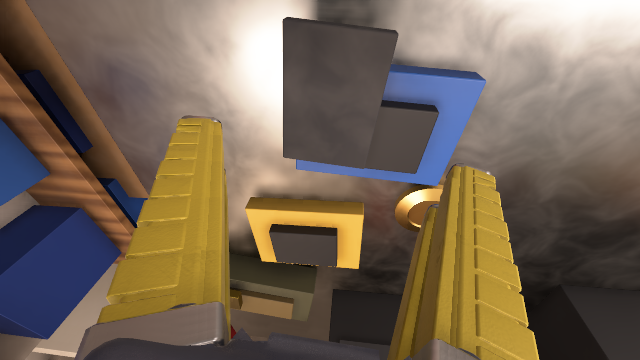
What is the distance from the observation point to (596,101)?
25.7 cm

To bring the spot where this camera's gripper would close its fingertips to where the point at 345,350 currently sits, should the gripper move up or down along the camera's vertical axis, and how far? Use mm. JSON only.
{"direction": "down", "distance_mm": 42}

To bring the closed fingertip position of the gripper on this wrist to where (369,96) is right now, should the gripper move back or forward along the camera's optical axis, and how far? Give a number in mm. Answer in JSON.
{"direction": "forward", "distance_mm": 74}

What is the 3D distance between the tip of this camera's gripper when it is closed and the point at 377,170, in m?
0.174

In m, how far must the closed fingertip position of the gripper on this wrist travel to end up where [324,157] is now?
0.122

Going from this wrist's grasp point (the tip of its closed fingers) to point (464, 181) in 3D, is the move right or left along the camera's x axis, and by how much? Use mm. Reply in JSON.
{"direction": "right", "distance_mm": 61}

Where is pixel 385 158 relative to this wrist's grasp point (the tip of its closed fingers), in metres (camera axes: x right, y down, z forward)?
(0.065, -0.019, 0.129)

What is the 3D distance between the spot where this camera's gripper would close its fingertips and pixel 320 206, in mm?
236

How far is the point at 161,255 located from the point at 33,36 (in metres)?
0.692

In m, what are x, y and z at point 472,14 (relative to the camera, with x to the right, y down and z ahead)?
(0.136, -0.148, 0.224)

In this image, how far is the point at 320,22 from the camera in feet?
0.634

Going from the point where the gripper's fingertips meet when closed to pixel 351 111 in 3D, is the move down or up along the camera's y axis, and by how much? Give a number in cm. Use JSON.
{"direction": "up", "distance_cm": 5.9}

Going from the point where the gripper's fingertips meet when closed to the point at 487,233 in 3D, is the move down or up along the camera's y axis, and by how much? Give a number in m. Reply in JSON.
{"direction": "down", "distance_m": 0.024}

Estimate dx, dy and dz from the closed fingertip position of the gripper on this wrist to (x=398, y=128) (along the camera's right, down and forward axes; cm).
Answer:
(7.2, -4.7, 10.5)

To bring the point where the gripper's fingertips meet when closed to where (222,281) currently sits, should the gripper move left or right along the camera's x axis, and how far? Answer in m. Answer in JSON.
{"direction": "left", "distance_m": 0.032}

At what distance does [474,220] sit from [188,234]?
0.099 m

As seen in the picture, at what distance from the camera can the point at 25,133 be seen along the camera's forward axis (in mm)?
479

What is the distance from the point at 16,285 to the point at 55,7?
539 millimetres

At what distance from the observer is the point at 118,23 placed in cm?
26.3

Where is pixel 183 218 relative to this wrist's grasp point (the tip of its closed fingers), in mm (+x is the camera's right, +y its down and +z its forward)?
(-48, 16, -72)
